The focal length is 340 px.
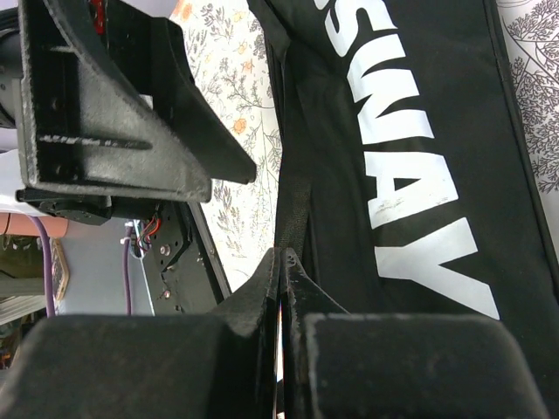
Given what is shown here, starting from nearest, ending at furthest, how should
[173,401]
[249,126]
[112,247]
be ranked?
[173,401] → [249,126] → [112,247]

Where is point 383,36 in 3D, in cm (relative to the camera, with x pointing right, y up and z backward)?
(5.7, 10.1, -19.4)

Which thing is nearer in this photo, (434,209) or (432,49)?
(434,209)

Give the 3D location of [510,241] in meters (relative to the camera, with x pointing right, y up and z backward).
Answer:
(0.106, -0.013, -0.158)

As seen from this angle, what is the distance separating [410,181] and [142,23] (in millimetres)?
188

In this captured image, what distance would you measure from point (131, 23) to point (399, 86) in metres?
0.161

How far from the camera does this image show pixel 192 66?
45.9cm

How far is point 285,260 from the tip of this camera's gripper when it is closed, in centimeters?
2.2

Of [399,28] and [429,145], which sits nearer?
[429,145]

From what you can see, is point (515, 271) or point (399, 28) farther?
point (399, 28)

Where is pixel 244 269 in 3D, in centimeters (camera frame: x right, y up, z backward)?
(-3.8, -5.5, -33.9)

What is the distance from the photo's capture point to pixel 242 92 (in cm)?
37.5

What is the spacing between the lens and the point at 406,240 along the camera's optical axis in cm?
16.8

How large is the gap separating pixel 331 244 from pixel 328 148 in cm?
6.6

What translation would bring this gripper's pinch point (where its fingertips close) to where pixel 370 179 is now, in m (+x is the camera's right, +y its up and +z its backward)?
(0.050, 0.038, -0.039)

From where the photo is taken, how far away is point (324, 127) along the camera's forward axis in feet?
0.769

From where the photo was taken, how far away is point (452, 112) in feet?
0.573

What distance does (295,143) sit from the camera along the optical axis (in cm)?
24.2

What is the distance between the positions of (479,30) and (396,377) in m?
0.217

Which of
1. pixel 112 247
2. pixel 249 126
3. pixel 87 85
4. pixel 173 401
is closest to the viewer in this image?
pixel 173 401

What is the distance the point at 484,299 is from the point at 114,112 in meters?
0.186

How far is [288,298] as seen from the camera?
3.61 inches

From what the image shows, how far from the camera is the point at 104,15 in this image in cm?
18.1

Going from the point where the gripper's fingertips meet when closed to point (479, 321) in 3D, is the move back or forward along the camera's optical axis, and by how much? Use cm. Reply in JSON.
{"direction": "back", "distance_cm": 11.5}

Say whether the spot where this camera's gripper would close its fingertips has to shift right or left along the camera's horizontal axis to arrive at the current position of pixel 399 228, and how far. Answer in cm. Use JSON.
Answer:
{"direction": "right", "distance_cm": 6.0}

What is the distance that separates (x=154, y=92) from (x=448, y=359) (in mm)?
234

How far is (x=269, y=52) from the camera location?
337 millimetres
